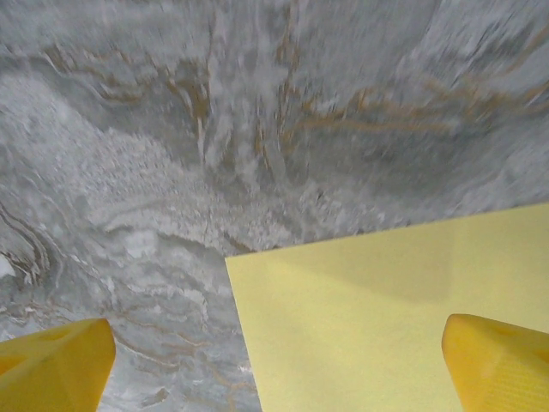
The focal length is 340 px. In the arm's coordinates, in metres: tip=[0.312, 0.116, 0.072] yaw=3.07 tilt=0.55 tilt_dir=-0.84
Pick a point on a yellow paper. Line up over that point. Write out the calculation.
Yellow paper: at (344, 317)
Going straight down, the gripper lands at: (331, 278)
Offset right in the picture ≈ 0.005 m
Offset up in the picture ≈ -0.017 m
Picture right, in the arm's axes = (cos(yaw), sin(yaw)) = (cos(3.07), sin(3.07)) = (-0.997, 0.072)
Picture up, in the arm's axes = (-sin(yaw), cos(yaw)) = (-0.072, -0.997)
Move = offset right * picture right + offset up * picture up = 0.005 * (-0.997, 0.072) + (-0.017) * (-0.072, -0.997) = (-0.004, 0.017) m
Goal = tip + move = (0.312, 0.116) + (-0.004, 0.017) = (0.308, 0.133) m
Distance to move = sqrt((-0.004)^2 + 0.017^2) = 0.017 m
Already lined up (within 0.02 m)? 0.017 < 0.02, so yes
